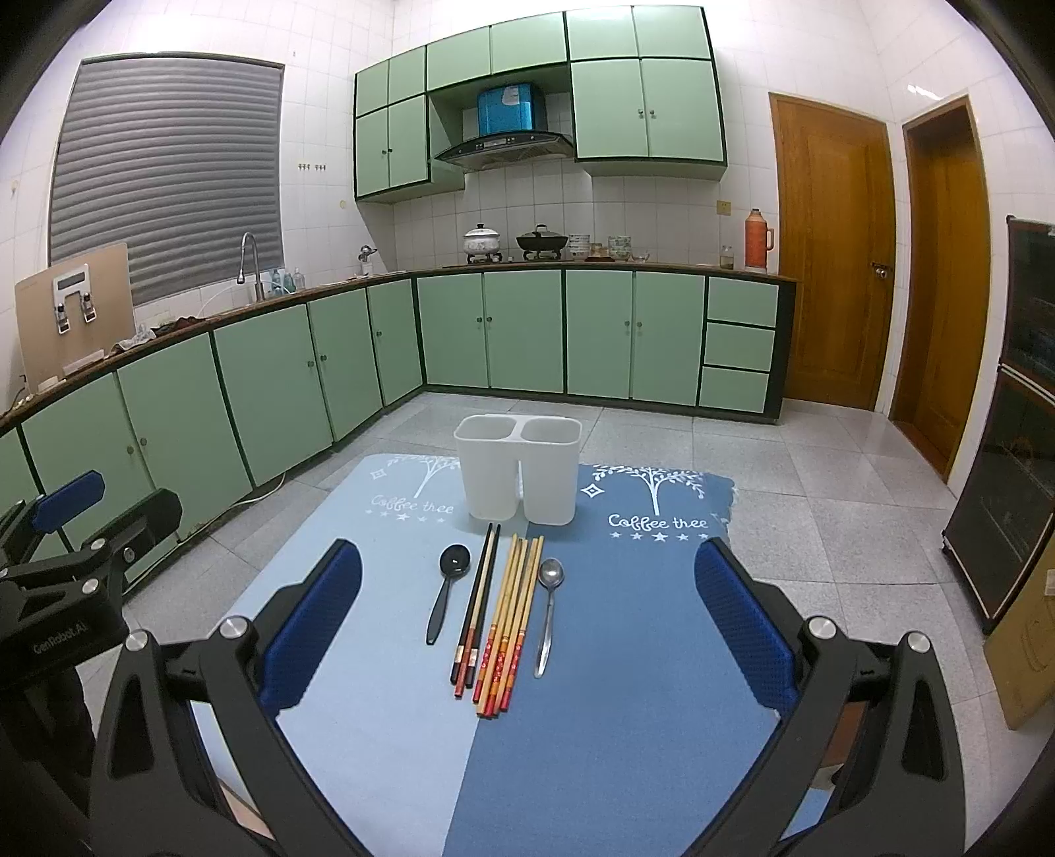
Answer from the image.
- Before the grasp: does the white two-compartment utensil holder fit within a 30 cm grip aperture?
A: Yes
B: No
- A
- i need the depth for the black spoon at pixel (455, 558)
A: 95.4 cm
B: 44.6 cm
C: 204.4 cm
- B
